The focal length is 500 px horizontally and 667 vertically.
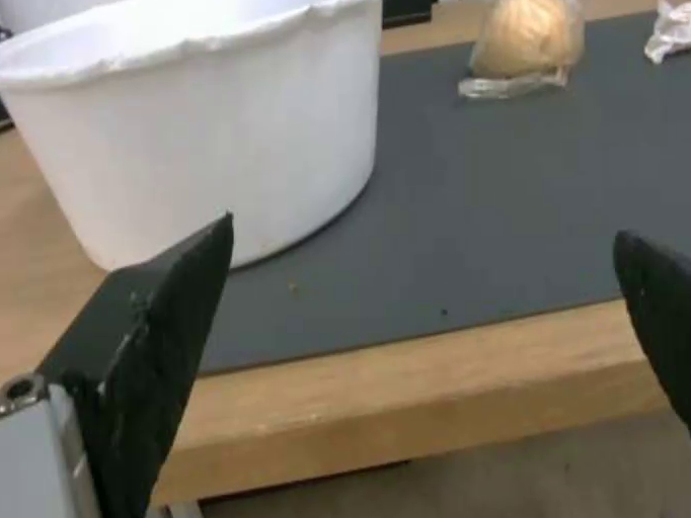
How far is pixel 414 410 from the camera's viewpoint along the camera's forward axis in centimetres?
19.3

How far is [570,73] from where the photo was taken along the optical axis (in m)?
0.404

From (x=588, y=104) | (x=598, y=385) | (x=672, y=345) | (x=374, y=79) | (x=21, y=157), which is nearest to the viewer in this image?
(x=672, y=345)

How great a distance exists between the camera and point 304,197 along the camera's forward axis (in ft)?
0.847

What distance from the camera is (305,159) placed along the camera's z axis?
0.248 metres

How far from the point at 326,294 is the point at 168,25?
0.787ft

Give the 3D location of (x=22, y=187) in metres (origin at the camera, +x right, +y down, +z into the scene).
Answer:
(-0.259, -0.044, 0.415)

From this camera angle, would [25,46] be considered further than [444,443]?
Yes

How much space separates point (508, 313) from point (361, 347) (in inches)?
2.53

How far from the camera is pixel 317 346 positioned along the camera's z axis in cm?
21.6

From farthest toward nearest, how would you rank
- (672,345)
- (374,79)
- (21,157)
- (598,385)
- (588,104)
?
(21,157) > (588,104) > (374,79) > (598,385) > (672,345)

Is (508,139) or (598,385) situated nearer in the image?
(598,385)

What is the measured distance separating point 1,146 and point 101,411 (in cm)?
52.5

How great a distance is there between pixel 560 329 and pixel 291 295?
12.3cm

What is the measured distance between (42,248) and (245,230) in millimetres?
163

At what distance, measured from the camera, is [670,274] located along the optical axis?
0.322ft

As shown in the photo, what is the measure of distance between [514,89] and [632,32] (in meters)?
0.192

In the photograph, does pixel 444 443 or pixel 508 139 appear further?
pixel 508 139

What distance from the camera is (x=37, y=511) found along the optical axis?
2.59 inches

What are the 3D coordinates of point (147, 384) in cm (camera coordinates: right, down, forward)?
(-3.6, 1.7, 9.3)

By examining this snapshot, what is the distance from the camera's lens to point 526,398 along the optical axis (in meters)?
0.191

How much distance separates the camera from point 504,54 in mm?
385

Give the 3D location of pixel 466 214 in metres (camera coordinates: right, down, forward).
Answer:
(0.067, -0.019, 0.269)
